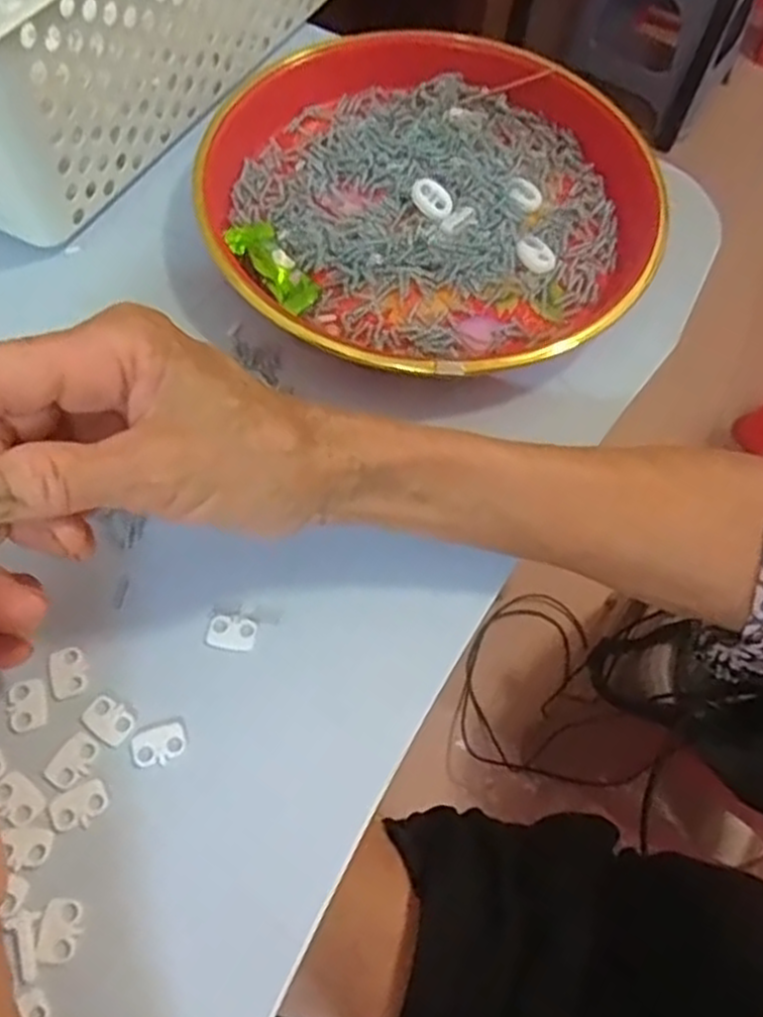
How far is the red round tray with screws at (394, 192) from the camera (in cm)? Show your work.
Opposite edges: (192, 201), (667, 201)
Physical span ≈ 23.3 cm
Span in pixels = 667 - 192 = 475 px
Focal length ≈ 780 px
Distance from the camera = focal length * physical span / span in pixels = 780 * 23.3 / 475 = 38.3 cm
